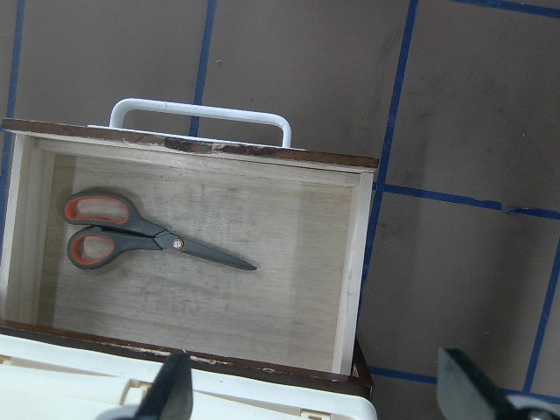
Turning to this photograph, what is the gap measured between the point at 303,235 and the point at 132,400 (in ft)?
0.670

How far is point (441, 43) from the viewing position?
0.488 metres

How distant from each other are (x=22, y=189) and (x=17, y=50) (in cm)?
26.0

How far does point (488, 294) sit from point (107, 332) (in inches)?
17.79

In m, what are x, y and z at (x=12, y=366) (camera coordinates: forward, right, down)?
(0.290, -0.193, 0.111)

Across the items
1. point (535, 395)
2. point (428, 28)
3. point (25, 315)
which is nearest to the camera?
point (25, 315)

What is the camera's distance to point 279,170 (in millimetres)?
371

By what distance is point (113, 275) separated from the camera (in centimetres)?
40.5

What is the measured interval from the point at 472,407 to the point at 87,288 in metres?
0.381

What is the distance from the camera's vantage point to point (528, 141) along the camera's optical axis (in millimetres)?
495

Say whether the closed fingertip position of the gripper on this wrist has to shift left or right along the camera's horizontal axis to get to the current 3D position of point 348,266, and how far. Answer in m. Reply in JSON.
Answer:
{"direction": "right", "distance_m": 0.050}

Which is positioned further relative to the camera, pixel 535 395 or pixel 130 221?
pixel 535 395

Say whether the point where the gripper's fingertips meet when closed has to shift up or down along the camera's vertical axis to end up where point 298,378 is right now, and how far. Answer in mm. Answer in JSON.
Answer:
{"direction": "down", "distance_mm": 77}

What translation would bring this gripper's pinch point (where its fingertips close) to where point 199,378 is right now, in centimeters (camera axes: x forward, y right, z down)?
(14.9, -7.5, 7.0)

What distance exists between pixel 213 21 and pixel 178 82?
8.6cm

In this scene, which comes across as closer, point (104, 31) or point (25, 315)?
point (25, 315)

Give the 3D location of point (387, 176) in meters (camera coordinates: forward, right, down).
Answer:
(0.507, 0.132, -0.044)

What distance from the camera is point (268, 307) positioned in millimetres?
402

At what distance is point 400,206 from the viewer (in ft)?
1.673

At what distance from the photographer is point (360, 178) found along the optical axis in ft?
1.175

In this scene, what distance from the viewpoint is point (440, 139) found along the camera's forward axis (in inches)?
19.67

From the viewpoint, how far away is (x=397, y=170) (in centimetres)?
50.6

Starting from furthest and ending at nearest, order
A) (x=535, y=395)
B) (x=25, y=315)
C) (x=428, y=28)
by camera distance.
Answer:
(x=535, y=395) > (x=428, y=28) > (x=25, y=315)

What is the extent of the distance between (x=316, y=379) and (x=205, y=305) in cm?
13.5

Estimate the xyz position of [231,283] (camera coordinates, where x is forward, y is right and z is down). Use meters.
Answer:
(0.402, -0.049, 0.072)

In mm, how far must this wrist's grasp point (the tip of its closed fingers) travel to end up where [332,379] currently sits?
189
